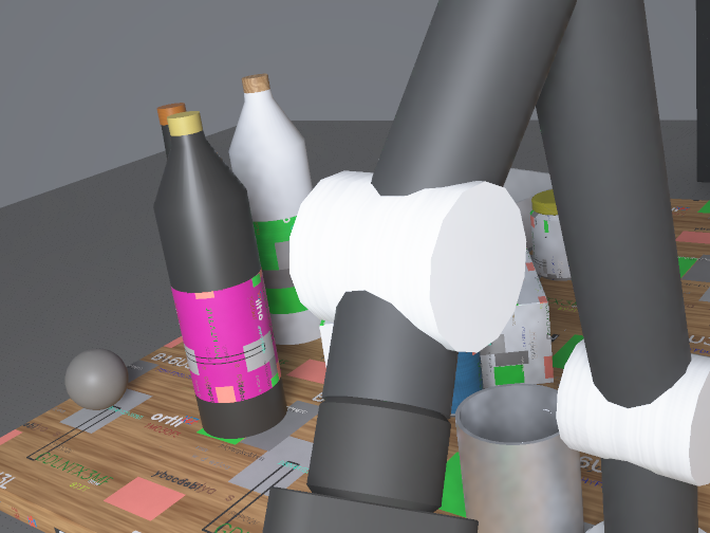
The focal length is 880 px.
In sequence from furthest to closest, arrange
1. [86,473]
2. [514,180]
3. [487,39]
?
[514,180] > [86,473] > [487,39]

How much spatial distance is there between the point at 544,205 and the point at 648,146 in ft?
2.184

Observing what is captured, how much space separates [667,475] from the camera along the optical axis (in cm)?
51.3

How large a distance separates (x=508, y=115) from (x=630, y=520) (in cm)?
29.2

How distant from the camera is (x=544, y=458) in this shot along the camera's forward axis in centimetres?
58.3

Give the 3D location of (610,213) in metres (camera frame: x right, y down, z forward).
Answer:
(0.126, -0.026, 0.437)

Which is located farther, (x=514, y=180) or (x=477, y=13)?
(x=514, y=180)

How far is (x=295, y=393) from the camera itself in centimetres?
92.5

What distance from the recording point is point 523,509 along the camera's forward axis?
1.952 feet

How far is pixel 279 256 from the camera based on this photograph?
1.004m

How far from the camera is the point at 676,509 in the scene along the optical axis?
0.529m

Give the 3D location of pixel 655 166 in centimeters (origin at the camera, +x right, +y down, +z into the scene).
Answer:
(14.7, -4.9, 43.2)

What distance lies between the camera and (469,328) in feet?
1.241

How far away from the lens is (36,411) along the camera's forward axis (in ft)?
9.032

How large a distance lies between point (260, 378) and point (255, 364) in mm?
16

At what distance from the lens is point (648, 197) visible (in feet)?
1.430

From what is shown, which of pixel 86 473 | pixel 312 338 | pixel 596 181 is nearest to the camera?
pixel 596 181

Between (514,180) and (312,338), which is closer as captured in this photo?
(312,338)

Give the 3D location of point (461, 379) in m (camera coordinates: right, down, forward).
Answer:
(0.099, 0.105, 0.818)

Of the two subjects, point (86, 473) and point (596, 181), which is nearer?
point (596, 181)

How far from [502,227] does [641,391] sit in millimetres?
169

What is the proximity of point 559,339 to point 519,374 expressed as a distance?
0.109 m

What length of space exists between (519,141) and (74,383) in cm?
66.7
